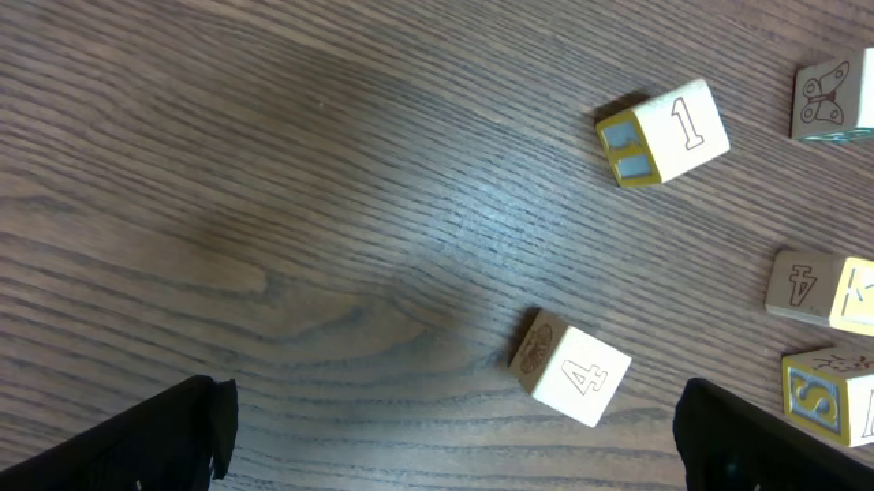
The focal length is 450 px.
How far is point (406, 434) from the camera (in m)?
0.186
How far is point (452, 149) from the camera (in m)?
0.181
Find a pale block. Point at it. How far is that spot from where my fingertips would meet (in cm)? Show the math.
Where the fingertips would meet: pixel (433, 403), depth ≈ 9.5 cm
Pale block: pixel (568, 368), depth ≈ 16.2 cm
Forward = object depth - fingertip depth = 16.2 - 9.5 = 6.7 cm
Right of the fingertips ≈ 4.9 cm
Down from the fingertips ≈ 1.1 cm
Distance = √(forward² + right² + down²) = √(6.7² + 4.9² + 1.1²) = 8.4 cm
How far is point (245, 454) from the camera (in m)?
0.177
